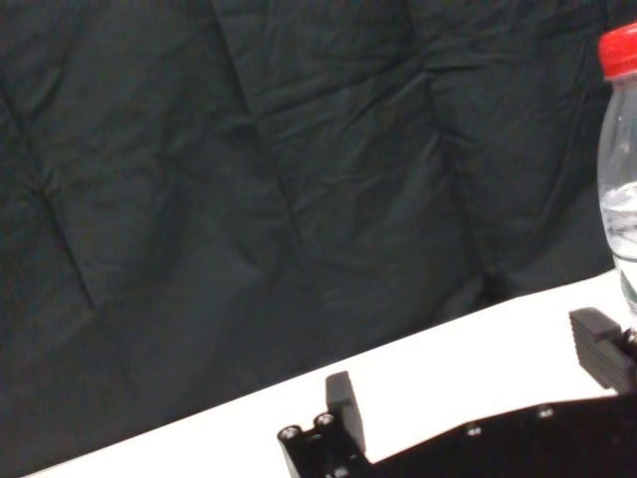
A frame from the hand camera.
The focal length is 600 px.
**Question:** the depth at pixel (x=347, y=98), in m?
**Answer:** About 0.562 metres

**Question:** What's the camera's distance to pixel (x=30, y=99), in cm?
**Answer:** About 51.5 centimetres

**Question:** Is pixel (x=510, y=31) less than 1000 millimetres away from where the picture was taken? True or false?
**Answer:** True

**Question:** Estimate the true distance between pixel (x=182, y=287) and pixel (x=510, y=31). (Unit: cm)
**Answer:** About 39.2 centimetres

